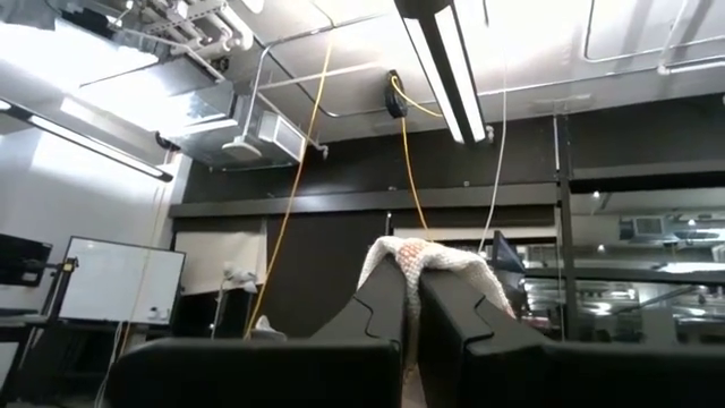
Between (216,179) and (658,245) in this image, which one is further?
(216,179)

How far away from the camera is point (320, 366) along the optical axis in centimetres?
3.5

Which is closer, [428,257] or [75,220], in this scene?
[428,257]

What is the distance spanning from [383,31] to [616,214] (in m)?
2.50

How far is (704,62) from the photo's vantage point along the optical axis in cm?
242.4

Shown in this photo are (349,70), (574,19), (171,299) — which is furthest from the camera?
(171,299)

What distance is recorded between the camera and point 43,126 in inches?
97.99

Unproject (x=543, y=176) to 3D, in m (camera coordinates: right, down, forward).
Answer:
(1.561, -0.278, 3.215)

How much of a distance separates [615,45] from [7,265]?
4141 mm

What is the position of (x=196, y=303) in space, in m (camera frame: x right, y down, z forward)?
(-1.860, 1.047, 4.009)

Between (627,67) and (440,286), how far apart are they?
330.9cm

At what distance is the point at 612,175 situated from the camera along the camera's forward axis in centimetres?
299.3

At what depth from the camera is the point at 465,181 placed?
3.44 metres

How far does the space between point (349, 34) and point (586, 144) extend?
2.20 meters

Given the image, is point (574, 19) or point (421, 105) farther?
point (421, 105)

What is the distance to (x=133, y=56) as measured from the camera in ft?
7.88

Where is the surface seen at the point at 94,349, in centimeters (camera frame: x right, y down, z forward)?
(-267.4, 139.7, 357.5)

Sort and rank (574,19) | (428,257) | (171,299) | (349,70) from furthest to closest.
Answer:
(171,299) > (349,70) > (574,19) > (428,257)

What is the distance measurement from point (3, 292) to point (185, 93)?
178.7 centimetres

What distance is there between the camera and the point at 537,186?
3.22 metres

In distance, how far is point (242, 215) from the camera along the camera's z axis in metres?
4.19

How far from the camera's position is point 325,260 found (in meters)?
3.63

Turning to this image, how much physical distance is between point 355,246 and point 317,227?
1.554 ft
